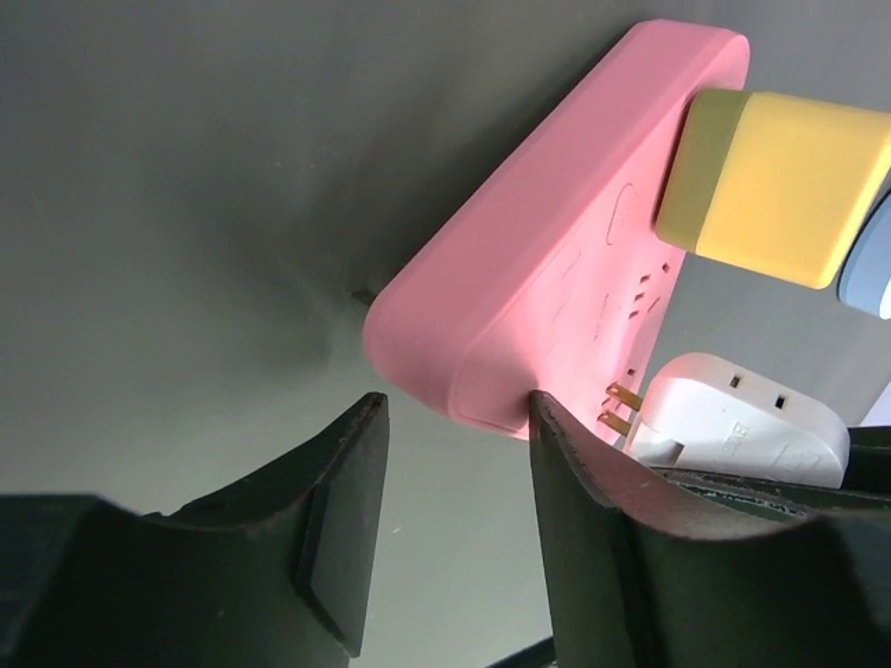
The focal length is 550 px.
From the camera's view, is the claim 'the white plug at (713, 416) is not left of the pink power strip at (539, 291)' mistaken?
No
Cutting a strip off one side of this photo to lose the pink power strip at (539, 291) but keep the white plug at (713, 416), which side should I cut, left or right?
Left
